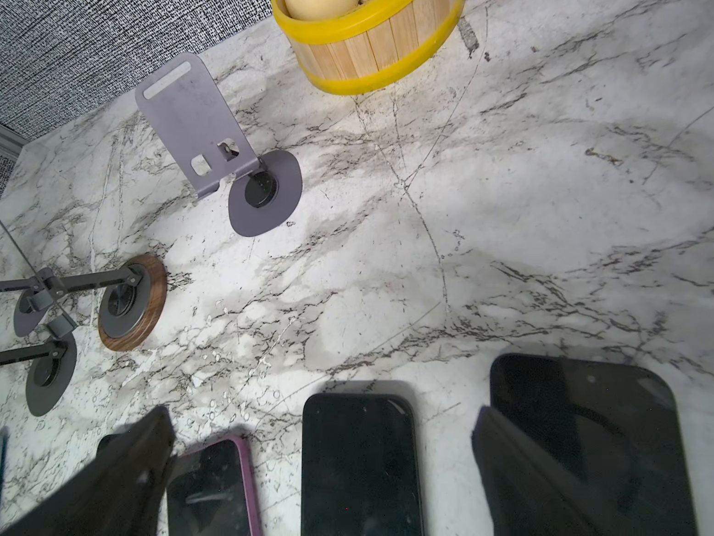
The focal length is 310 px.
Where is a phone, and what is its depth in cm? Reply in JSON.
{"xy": [360, 487], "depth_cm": 17.7}
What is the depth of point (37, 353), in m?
0.33
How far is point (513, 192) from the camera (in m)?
0.20
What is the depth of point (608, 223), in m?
0.17
